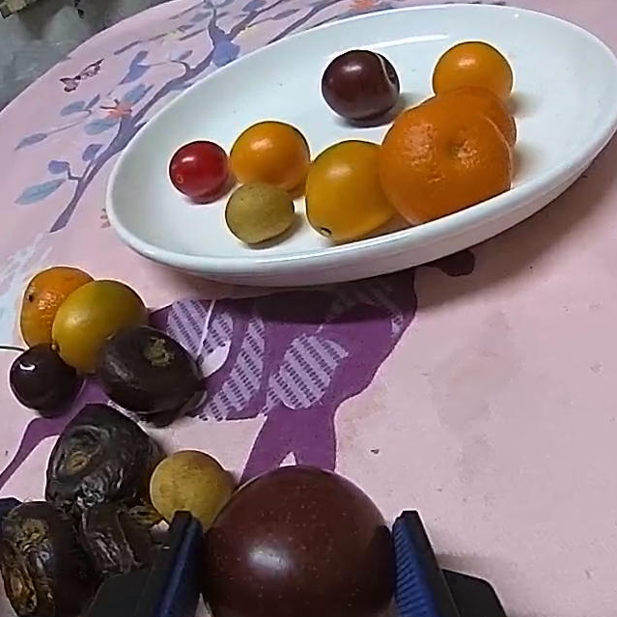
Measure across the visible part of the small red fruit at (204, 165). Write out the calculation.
Physical size ≈ 2.9 cm
Edge pixels: (179, 191), (221, 149)
Apparent size = √((221 - 179)² + (191 - 149)²) = 59 px
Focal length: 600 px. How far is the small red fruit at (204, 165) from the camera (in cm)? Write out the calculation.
Distance = focal length · physical size / apparent size = 600 · 2.9 / 59 = 29.5 cm
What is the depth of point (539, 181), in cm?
17.0
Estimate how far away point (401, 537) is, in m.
0.115
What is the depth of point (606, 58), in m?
0.216
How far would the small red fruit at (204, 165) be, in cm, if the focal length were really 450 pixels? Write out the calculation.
Distance = focal length · physical size / apparent size = 450 · 2.9 / 59 = 22.1 cm
